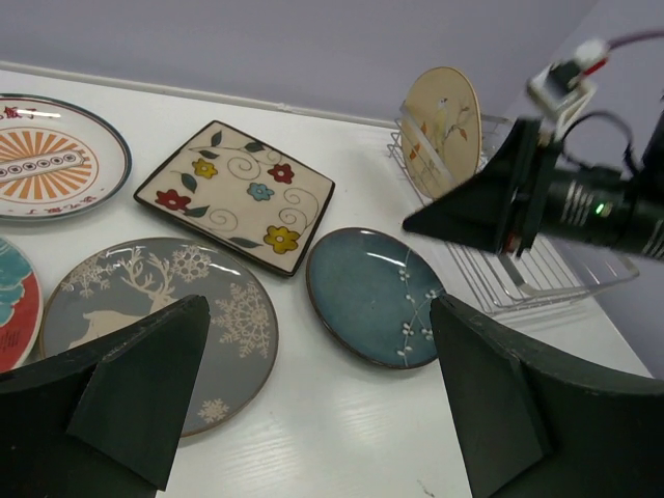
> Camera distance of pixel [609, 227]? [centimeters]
about 28.9cm
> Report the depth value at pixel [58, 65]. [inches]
about 22.7in
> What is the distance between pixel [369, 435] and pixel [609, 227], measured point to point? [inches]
about 11.7in
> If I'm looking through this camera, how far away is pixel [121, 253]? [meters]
about 0.419m
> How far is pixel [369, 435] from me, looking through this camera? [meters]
about 0.424m
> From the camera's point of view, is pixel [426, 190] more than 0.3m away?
yes
